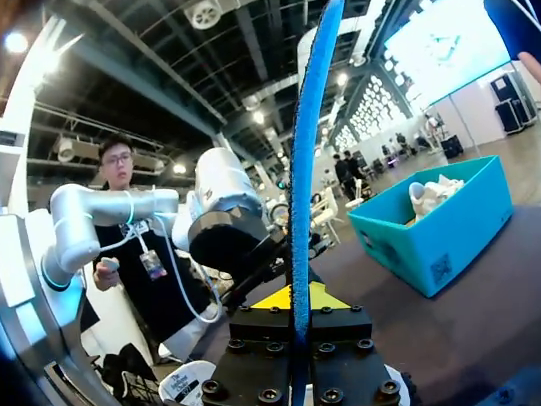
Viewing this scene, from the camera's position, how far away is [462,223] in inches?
9.35

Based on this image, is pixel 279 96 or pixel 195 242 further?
pixel 279 96

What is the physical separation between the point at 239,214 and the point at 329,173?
6683 mm

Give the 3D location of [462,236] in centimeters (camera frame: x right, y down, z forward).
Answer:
(31.4, 5.5, 23.8)

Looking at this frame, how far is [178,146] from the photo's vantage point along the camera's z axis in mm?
6307

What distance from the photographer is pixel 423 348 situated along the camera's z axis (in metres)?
0.171

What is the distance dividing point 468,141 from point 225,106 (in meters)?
7.097

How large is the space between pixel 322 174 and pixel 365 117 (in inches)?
114.05

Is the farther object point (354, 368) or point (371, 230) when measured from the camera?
point (371, 230)

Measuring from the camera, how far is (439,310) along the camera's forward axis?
0.689 ft

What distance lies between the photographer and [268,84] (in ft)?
18.442

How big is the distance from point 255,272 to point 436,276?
0.283 m

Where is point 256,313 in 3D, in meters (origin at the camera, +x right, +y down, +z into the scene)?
(-0.007, 0.047, 0.081)

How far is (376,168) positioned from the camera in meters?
6.122

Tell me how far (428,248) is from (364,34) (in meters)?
6.513

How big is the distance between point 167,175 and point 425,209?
775.5cm

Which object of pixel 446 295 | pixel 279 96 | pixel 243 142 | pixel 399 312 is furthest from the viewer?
pixel 243 142

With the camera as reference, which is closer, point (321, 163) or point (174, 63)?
point (174, 63)

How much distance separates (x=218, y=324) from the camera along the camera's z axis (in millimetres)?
678

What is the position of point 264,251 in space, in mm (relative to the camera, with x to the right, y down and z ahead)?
(-8, 55, 236)

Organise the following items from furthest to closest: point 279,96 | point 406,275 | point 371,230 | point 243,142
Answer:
point 243,142
point 279,96
point 371,230
point 406,275

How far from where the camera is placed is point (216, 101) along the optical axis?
221.92 inches

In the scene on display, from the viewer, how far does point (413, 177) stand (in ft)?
1.889
